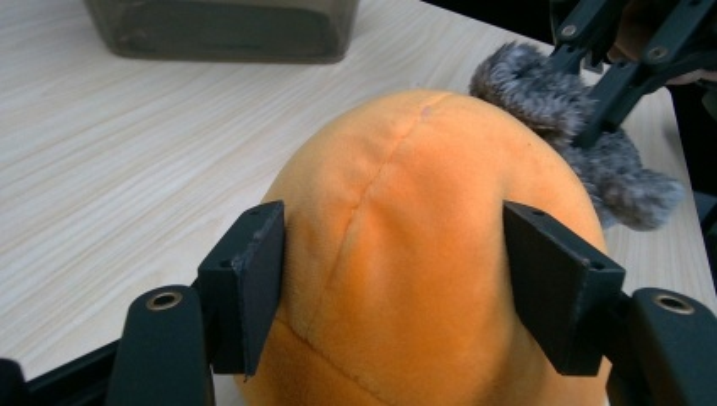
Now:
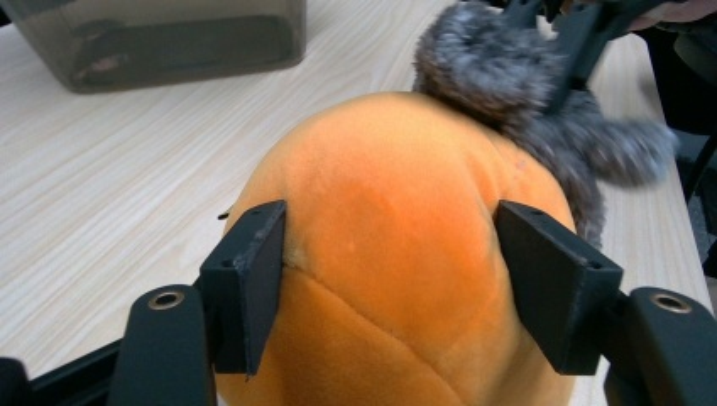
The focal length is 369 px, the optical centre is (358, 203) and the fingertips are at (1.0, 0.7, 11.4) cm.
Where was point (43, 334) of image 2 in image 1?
[52, 303]
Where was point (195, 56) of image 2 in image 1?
[240, 38]
